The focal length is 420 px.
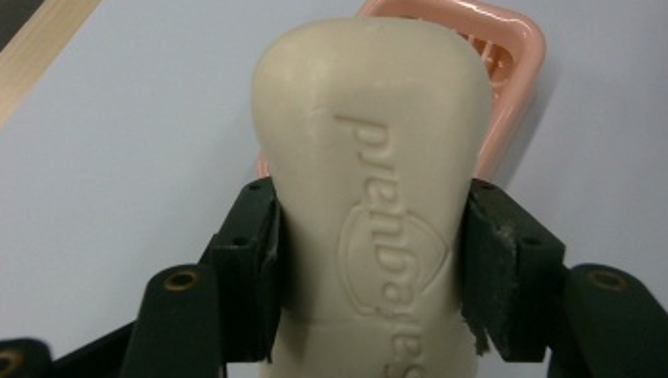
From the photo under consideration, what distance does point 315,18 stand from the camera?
254 mm

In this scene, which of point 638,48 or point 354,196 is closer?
point 354,196

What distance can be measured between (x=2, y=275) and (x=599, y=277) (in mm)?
287

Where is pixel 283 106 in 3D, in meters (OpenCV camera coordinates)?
(-0.010, -0.016, 0.080)

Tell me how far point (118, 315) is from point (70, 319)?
28 mm

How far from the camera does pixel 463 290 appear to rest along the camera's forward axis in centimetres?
9.1

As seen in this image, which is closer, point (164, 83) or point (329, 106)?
point (329, 106)

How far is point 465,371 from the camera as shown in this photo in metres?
0.092

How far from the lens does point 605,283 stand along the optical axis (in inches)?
2.69

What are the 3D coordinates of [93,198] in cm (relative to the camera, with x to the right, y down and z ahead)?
(-14.0, 0.5, 24.1)

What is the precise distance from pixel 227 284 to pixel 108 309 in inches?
6.84

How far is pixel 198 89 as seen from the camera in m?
0.254

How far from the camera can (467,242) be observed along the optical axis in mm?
89

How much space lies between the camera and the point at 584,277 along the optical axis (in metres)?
0.069

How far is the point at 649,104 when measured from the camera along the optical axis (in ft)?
0.622

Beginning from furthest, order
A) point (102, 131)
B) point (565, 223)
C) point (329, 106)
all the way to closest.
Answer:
point (102, 131)
point (565, 223)
point (329, 106)

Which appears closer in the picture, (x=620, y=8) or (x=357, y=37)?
(x=357, y=37)

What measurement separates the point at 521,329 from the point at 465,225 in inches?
0.97

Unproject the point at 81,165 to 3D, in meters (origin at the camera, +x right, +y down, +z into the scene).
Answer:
(-0.153, -0.014, 0.252)

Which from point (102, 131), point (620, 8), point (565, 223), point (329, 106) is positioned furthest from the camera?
point (102, 131)

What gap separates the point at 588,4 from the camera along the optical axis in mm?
215

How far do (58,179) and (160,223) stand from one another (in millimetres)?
83

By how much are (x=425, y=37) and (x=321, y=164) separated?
3.2 centimetres
